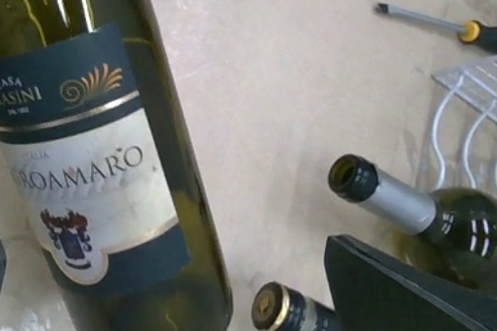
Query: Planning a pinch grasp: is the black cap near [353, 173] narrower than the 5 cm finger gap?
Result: Yes.
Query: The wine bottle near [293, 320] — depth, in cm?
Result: 30 cm.
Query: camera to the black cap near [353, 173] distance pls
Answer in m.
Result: 0.34 m.
